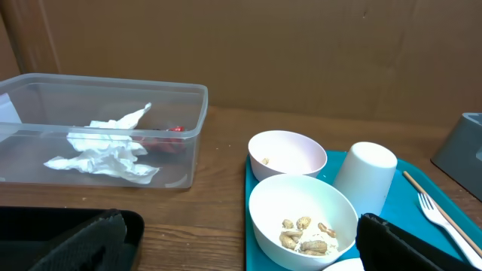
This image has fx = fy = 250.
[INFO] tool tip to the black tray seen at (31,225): 273mm
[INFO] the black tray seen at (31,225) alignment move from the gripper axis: 217mm left; 121mm down
